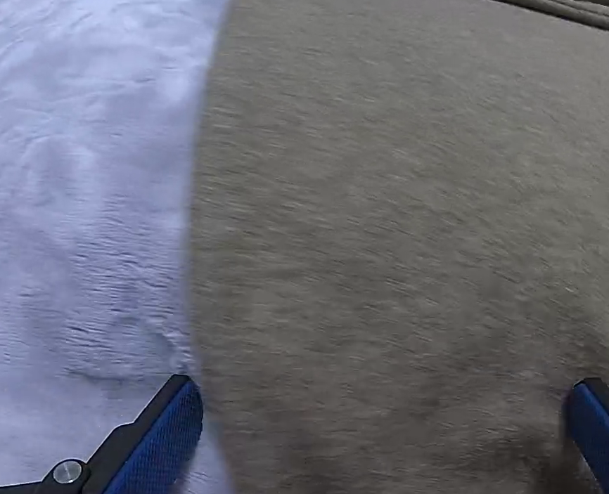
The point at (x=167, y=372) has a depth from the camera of 4 in.
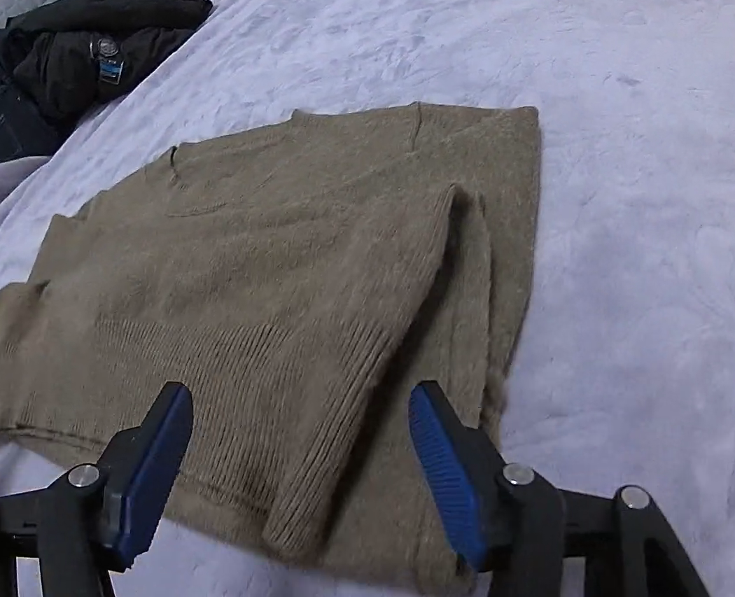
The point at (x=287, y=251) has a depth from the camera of 8 in.
